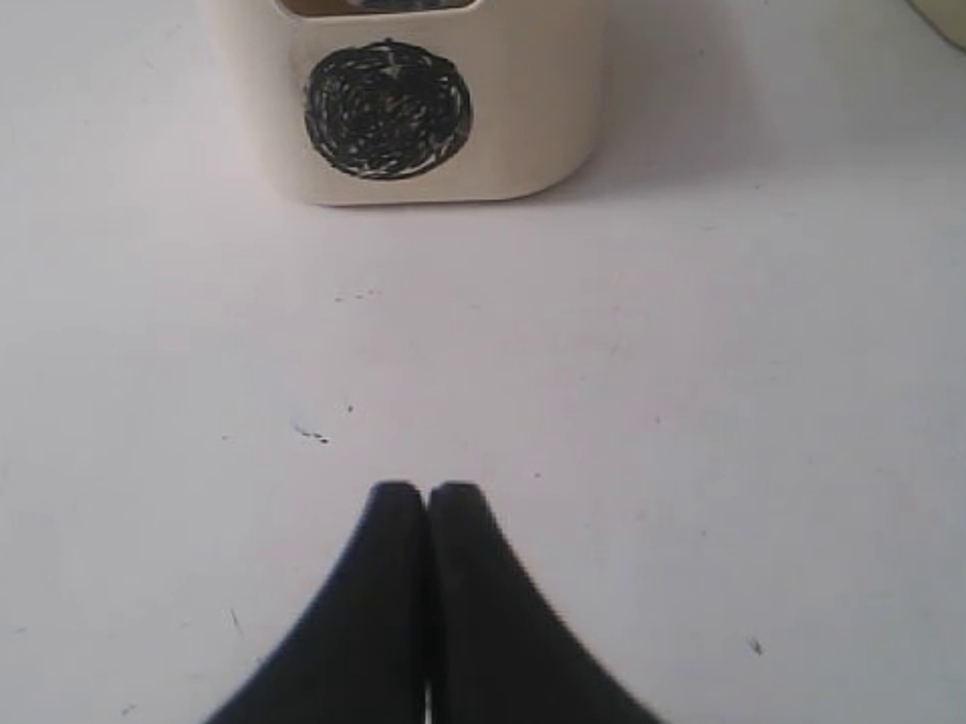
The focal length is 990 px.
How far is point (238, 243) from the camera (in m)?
0.426
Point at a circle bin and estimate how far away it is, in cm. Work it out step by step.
Pixel: (378, 93)
Edge pixels: (210, 28), (604, 28)
Size in pixels = 604 − 210 = 394 px
Real size ≈ 15.3 cm
Distance = focal length × real size ÷ size in pixels = 990 × 15.3 ÷ 394 = 38.4 cm
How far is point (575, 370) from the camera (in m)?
0.342
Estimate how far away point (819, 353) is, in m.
0.336
